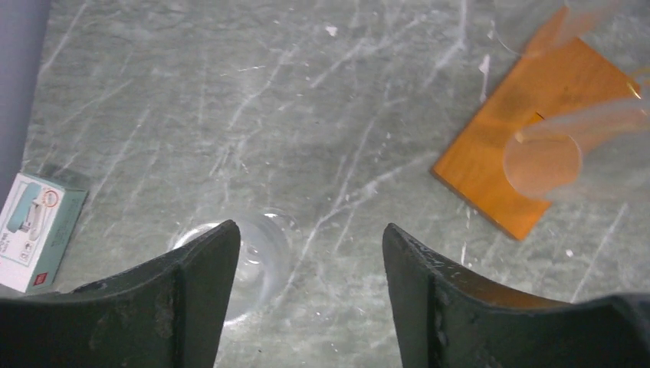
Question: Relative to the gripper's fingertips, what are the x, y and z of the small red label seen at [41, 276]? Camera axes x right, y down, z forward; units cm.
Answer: [-28.9, 7.7, 19.3]

